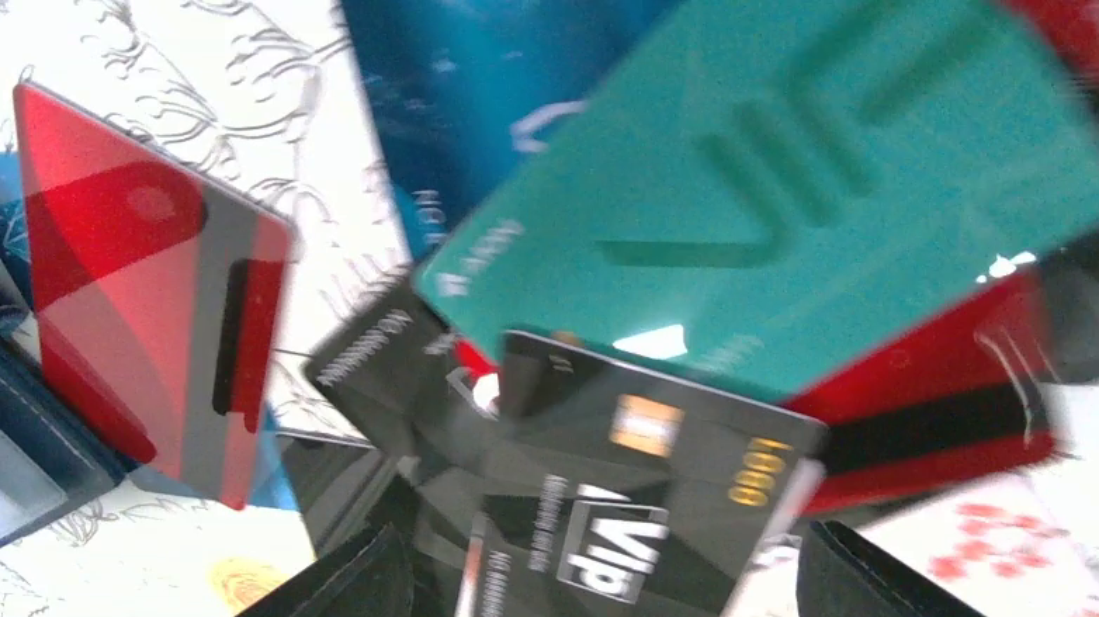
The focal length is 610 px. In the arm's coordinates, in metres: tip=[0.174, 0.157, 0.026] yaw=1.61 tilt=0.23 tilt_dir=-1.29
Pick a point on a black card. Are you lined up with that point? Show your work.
Black card: at (633, 492)
Where the gripper would land: (634, 475)
Error right in the image ≈ 0.000 m
Error up in the image ≈ -0.005 m
Image right, in the arm's axes = (cos(yaw), sin(yaw)) = (cos(1.61), sin(1.61)) = (-0.039, 0.999)
Image up, in the arm's axes = (-sin(yaw), cos(yaw)) = (-0.999, -0.039)
Move = error right × image right + error up × image up = 0.000 × (-0.039, 0.999) + (-0.005) × (-0.999, -0.039) = (0.005, 0.000) m
Target = tip + move = (0.174, 0.157) + (0.005, 0.000) = (0.179, 0.157) m
Length of the move = √(0.005² + 0.000²) = 0.005 m
Lined up (within 0.02 m)? 0.005 < 0.02, so yes
